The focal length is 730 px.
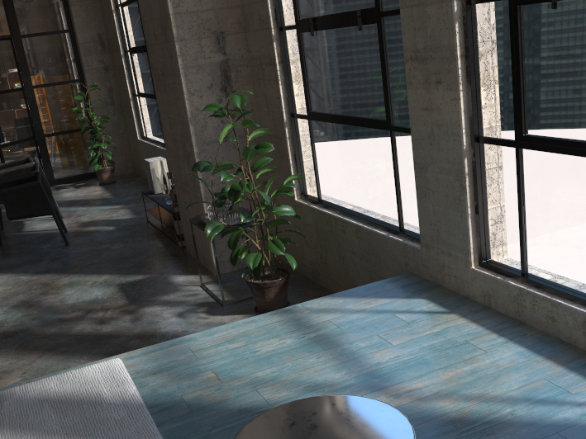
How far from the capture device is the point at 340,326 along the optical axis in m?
3.58

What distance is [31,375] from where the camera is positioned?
15.3ft

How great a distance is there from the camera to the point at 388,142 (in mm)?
4281

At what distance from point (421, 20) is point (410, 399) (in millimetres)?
1848

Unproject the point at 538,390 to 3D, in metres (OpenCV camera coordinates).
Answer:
(0.93, 0.65, 2.73)

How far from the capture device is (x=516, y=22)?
3.07 meters

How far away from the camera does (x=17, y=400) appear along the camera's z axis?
128 inches

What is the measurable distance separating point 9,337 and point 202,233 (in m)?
1.74

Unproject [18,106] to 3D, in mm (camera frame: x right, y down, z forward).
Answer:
(-4169, -1721, 11306)

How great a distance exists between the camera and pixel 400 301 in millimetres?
3792

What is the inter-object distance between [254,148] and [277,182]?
1.17 metres

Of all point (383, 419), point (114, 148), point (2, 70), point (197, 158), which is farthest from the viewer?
point (114, 148)

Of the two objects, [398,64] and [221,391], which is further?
[398,64]

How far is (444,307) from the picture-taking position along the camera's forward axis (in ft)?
11.9

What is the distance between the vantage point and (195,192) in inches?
241

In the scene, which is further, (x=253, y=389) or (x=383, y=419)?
(x=253, y=389)

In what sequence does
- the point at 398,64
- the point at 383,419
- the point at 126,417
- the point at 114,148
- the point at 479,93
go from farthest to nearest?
the point at 114,148, the point at 398,64, the point at 479,93, the point at 126,417, the point at 383,419

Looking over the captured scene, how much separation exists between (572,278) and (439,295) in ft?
2.77

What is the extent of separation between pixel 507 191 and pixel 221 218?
2508 millimetres

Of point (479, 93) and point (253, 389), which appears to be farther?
point (479, 93)

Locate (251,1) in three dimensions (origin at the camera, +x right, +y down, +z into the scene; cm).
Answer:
(-31, -164, 559)

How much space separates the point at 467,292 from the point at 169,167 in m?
6.37

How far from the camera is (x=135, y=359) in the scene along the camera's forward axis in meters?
3.53
